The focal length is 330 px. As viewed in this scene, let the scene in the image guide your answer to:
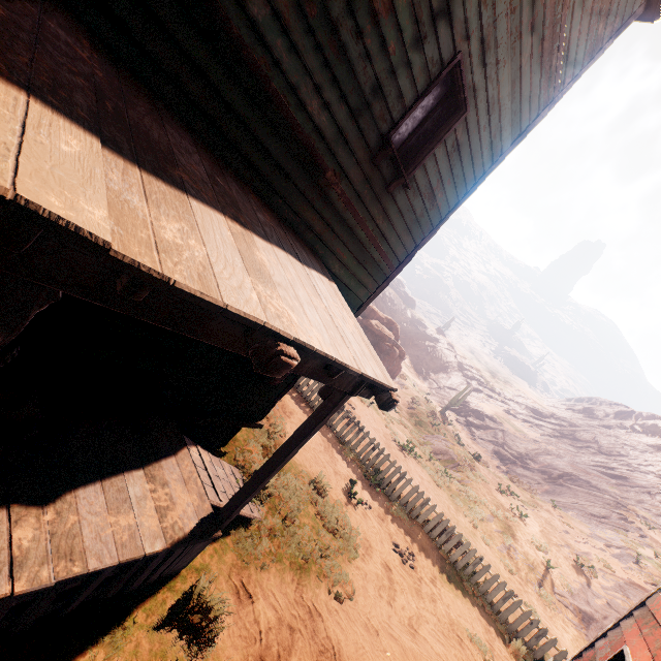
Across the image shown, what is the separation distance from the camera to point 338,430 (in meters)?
12.7

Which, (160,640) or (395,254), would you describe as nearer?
(160,640)

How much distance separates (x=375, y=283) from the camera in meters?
6.11

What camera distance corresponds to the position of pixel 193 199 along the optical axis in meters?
1.89

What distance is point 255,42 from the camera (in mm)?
2809

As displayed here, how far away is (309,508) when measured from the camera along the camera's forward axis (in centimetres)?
732

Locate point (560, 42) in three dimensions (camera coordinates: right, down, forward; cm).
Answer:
(344, -430, 494)

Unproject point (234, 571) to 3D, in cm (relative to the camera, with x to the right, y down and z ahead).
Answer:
(-138, 348, 477)

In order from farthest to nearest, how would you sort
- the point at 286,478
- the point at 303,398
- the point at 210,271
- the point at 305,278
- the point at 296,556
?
the point at 303,398 → the point at 286,478 → the point at 296,556 → the point at 305,278 → the point at 210,271

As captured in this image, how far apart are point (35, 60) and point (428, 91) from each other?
4.09 m

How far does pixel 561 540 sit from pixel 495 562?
6787 millimetres

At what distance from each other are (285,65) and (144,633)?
230 inches

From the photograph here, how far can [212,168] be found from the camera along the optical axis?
104 inches

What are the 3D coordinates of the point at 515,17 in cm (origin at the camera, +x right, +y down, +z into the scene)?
(236, -399, 421)

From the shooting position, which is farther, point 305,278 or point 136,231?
point 305,278

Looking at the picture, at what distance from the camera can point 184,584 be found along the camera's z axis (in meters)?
4.13

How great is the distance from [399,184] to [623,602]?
2045 cm

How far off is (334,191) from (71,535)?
4.44 meters

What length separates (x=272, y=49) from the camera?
289 centimetres

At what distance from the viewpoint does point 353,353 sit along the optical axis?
2.84m

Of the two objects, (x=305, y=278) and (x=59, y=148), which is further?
(x=305, y=278)

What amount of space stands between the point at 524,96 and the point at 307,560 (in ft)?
28.3

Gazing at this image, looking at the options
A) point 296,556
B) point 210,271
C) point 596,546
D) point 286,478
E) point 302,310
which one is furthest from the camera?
point 596,546
